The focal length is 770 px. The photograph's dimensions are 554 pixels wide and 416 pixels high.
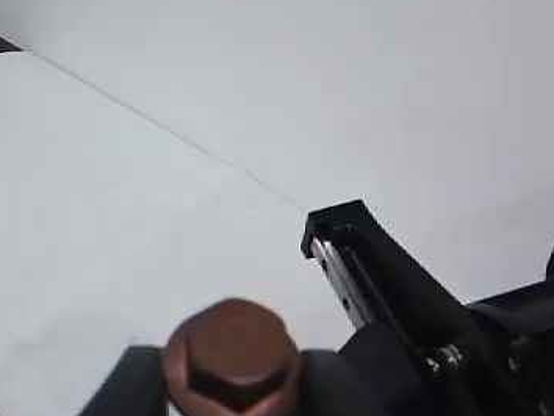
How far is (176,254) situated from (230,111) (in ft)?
0.683

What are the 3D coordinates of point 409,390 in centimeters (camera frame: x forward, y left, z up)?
(19.0, -3.2, -4.4)

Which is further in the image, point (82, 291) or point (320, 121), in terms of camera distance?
point (320, 121)

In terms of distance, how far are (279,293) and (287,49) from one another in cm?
24.0

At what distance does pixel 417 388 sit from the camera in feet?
0.624

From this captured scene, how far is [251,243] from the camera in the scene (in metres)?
0.664

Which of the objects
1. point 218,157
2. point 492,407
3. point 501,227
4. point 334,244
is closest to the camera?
point 492,407

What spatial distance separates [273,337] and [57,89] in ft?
2.344

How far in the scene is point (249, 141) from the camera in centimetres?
76.3

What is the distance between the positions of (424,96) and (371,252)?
476 mm

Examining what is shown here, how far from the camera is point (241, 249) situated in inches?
25.54

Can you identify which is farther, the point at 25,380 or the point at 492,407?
the point at 25,380

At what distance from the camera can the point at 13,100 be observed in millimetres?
717

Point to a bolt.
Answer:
(230, 366)

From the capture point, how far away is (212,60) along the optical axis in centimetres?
75.2

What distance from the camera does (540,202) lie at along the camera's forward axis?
67.4 centimetres

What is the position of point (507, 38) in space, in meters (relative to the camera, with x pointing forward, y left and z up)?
(0.645, -0.187, 0.138)

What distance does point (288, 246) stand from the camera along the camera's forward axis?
684 millimetres
